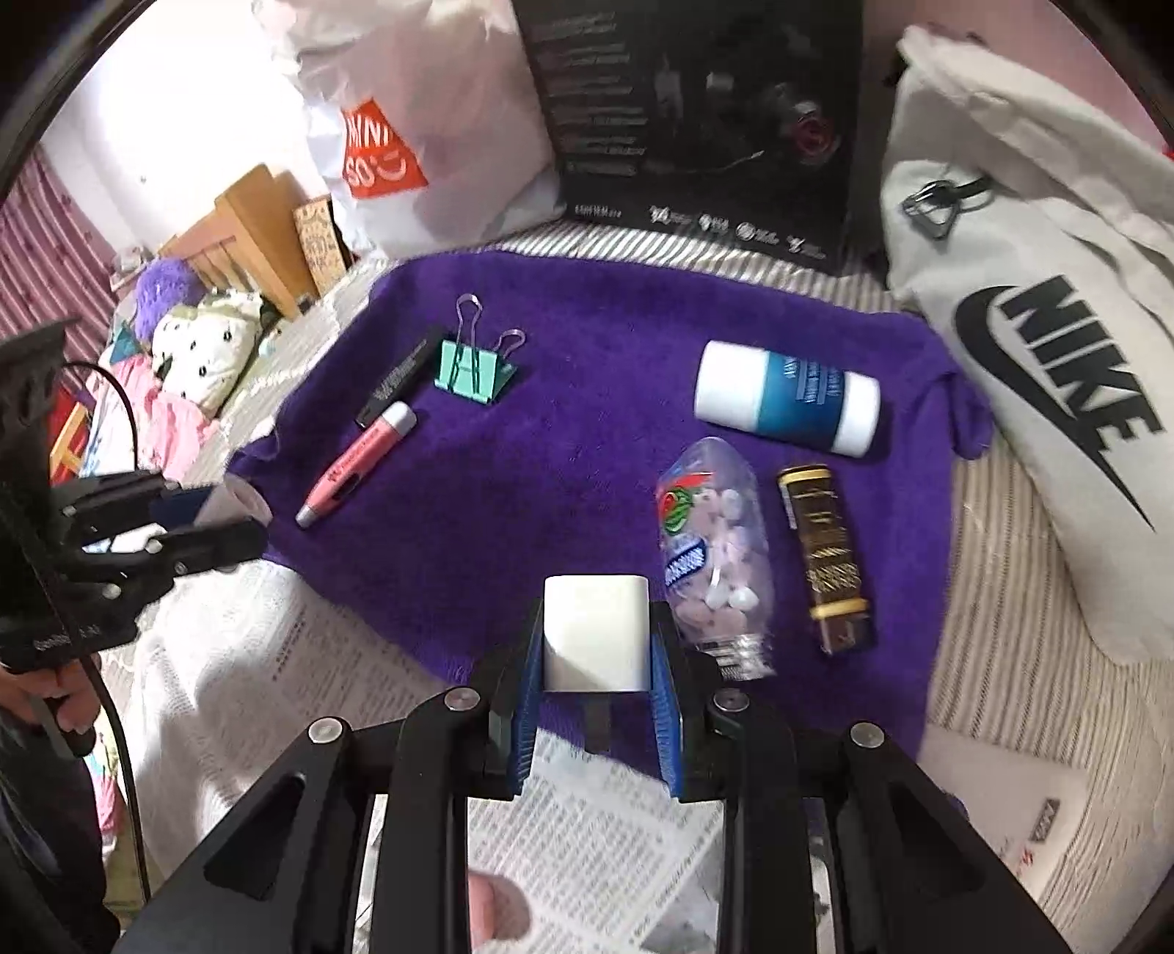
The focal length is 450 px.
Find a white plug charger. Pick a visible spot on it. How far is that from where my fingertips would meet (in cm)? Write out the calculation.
Where the fingertips would meet: at (600, 623), depth ~ 12.9 cm
White plug charger: at (596, 632), depth ~ 10.3 cm
Forward = object depth - fingertip depth = 10.3 - 12.9 = -2.6 cm
Right of the fingertips ~ -0.1 cm
Down from the fingertips ~ -0.5 cm
Distance = sqrt(forward**2 + right**2 + down**2) = sqrt((-2.6)**2 + (-0.1)**2 + (-0.5)**2) = 2.6 cm
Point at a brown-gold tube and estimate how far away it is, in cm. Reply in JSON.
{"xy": [826, 558], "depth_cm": 15.2}
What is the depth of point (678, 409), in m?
0.21
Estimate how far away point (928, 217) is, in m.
0.16
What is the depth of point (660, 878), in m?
0.12
